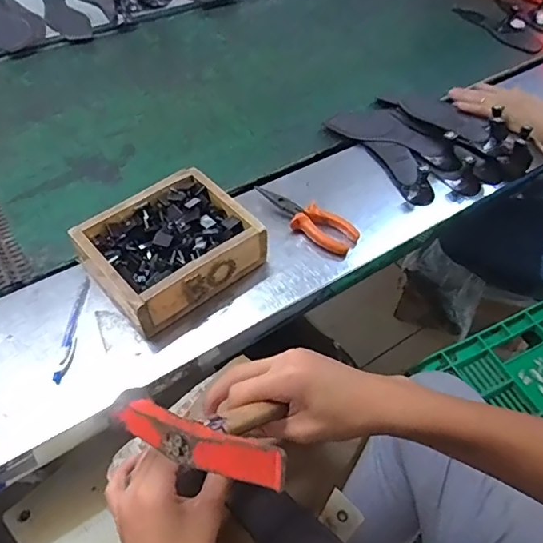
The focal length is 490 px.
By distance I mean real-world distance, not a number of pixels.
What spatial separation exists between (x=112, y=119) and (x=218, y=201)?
343 millimetres

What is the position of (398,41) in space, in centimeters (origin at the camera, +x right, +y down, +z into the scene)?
(27.7, -49.9, 105.7)

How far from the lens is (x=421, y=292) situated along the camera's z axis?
52.81 inches

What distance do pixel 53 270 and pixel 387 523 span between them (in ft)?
1.80

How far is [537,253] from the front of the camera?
0.84m

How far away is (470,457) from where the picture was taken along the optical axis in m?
0.39

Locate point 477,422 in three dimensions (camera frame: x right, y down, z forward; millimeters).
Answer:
(160, 117, 375)

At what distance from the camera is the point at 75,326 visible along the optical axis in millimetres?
546

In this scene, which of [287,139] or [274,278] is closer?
[274,278]

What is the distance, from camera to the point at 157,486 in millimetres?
346

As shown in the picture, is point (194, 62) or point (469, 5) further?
point (469, 5)

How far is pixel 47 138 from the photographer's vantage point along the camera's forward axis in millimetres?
779

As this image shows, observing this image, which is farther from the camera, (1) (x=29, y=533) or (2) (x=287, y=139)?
(2) (x=287, y=139)

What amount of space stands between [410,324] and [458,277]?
10.30 inches

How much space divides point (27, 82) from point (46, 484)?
2.246 ft

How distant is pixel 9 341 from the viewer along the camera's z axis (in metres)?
0.54

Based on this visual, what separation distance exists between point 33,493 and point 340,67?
0.87m

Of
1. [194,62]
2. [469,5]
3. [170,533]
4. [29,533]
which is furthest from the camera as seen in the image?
[469,5]

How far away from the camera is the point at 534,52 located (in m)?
0.98

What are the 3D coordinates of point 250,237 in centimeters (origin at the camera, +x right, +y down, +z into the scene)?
(-2.4, -4.0, 56.3)

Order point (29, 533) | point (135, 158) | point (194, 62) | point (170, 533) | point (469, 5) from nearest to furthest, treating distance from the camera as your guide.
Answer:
point (170, 533) < point (29, 533) < point (135, 158) < point (194, 62) < point (469, 5)

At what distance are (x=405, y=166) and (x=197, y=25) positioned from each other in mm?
601

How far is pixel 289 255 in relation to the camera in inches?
24.36
